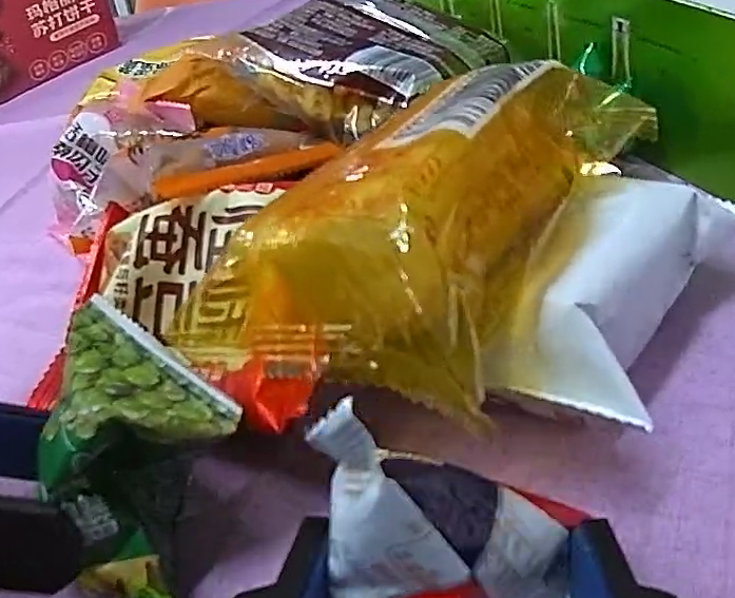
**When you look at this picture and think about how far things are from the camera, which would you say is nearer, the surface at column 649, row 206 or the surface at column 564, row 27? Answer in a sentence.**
Pretty sure it's the surface at column 649, row 206.

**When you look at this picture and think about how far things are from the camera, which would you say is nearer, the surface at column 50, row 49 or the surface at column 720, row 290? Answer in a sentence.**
Pretty sure it's the surface at column 720, row 290.

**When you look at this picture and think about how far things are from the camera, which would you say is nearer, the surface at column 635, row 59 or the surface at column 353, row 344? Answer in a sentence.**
Pretty sure it's the surface at column 353, row 344.

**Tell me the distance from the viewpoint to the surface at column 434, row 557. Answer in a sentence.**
It's roughly 10.1 cm from the lens.

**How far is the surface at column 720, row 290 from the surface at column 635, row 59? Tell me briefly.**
About 9.3 cm.

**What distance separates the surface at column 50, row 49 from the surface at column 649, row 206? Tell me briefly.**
Just about 55.6 cm.

